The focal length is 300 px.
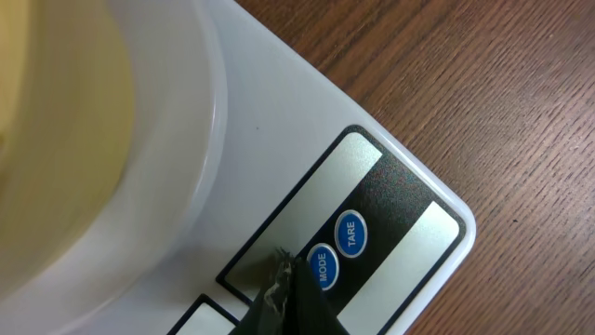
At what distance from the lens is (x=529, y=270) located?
0.117 metres

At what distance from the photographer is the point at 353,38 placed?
0.408ft

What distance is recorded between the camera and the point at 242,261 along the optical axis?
97 mm

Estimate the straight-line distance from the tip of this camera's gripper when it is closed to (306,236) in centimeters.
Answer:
1.2

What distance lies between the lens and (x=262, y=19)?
125 millimetres

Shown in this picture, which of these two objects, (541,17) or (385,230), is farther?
(541,17)

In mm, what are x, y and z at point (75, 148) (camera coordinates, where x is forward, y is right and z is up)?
(87, -64, 6)

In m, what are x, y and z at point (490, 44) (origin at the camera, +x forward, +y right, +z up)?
(0.124, 0.080, 0.051)

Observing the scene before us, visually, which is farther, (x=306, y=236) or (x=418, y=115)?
(x=418, y=115)

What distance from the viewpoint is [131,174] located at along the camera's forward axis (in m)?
0.085

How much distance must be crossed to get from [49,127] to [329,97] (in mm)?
84

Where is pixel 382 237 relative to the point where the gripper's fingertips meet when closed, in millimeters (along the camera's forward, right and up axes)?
(5, 29, 10)

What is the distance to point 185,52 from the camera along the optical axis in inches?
3.38

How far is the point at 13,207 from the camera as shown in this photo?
0.084 metres

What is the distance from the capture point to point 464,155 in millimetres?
120

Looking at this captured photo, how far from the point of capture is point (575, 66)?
0.123 meters

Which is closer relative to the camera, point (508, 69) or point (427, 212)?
point (427, 212)

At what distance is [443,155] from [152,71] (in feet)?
0.356

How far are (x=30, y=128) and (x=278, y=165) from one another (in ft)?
0.236

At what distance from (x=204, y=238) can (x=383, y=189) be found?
61 millimetres

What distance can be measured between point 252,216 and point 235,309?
31mm

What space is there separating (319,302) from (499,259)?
0.091m

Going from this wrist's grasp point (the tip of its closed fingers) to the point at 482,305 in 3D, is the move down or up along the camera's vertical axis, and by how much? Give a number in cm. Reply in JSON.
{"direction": "down", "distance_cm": 2.0}

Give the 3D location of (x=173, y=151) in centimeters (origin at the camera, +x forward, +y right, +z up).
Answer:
(8.5, -3.5, 0.5)

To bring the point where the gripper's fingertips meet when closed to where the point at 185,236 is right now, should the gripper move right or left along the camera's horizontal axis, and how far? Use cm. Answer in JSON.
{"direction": "left", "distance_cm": 3.4}
